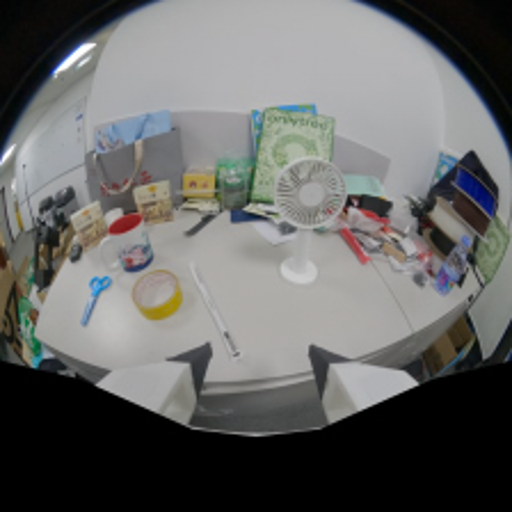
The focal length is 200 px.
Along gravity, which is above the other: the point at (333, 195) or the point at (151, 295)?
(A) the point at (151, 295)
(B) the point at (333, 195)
(B)
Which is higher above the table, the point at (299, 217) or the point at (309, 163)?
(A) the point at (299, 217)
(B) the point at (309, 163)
(B)
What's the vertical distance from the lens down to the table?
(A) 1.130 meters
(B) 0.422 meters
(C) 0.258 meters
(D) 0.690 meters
(C)
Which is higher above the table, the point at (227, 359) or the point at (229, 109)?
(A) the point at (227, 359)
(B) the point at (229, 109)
(B)
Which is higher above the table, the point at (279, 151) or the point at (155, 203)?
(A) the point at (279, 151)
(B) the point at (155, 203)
(A)
